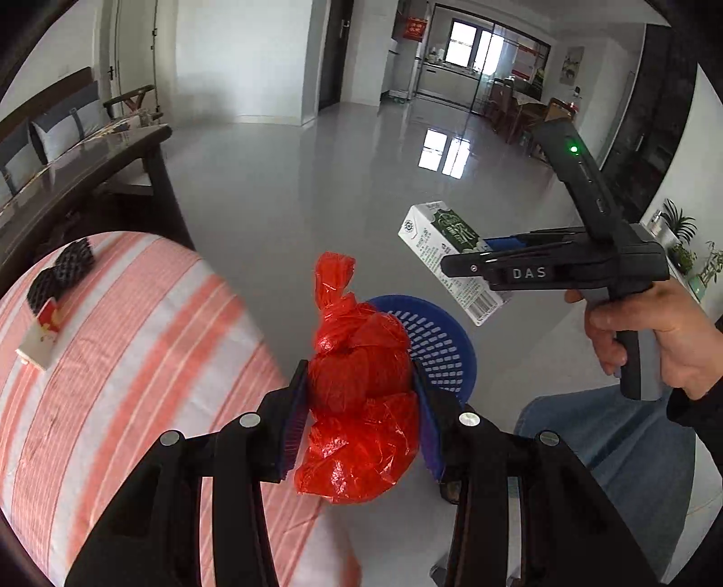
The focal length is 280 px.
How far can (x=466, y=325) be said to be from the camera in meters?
0.834

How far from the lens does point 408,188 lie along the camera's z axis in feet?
4.513

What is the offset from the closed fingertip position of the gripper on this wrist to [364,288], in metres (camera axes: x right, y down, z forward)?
(0.011, -0.079, 0.739)

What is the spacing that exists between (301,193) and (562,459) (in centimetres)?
131.4

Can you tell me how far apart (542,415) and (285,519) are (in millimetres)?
444

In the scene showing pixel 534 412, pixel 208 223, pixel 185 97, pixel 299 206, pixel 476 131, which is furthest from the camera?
pixel 476 131

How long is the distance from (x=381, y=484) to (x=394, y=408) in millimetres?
30

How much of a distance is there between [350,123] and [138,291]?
2.469 meters

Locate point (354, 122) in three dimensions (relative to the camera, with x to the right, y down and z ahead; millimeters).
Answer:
(-63, -1648, 2146)

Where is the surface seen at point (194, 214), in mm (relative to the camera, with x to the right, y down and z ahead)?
(-733, -387, 1017)

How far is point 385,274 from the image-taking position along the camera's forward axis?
0.923 m

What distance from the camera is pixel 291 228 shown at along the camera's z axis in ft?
3.332

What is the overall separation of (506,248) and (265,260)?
0.820 metres

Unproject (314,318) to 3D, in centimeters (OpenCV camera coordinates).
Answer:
(-13.3, 4.4, 77.2)

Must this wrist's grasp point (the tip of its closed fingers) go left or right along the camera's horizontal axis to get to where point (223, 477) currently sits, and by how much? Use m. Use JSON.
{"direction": "left", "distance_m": 0.033}

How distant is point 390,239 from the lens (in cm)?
105.2

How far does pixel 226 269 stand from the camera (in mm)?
840

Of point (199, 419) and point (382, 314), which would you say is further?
point (199, 419)

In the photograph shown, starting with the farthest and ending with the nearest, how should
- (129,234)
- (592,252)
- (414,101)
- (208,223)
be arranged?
(414,101) → (208,223) → (129,234) → (592,252)

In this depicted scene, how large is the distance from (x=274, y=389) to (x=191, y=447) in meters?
0.111

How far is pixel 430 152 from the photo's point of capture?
1851mm

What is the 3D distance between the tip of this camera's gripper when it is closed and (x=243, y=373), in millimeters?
96

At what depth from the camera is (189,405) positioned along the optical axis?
154 mm

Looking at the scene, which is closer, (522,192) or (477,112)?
(522,192)

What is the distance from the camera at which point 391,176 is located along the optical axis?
1.437m

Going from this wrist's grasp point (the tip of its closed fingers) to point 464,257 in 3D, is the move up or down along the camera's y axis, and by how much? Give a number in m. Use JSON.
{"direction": "up", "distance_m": 0.067}

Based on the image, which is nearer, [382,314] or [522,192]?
[382,314]
